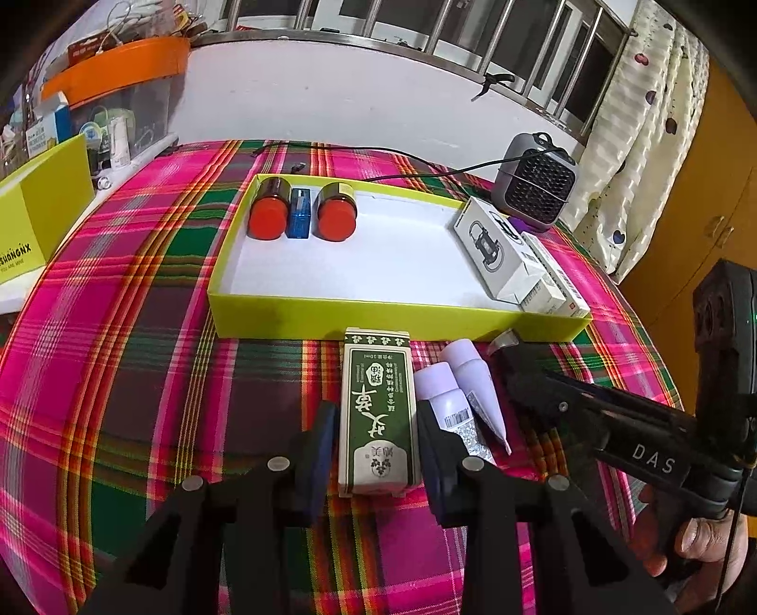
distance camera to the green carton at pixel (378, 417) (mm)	108
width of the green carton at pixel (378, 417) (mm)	30
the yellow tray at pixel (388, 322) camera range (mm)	158
